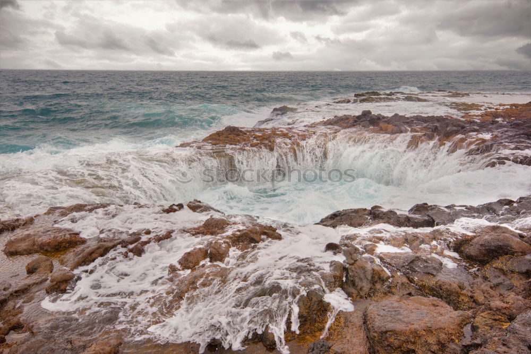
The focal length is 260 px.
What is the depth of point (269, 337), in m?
3.951
